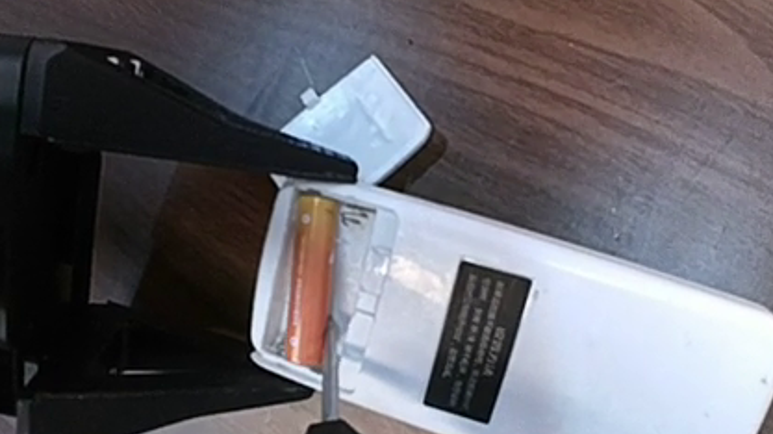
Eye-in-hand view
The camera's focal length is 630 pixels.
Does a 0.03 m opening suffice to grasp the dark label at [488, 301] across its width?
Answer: yes
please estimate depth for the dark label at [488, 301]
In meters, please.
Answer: 0.14 m
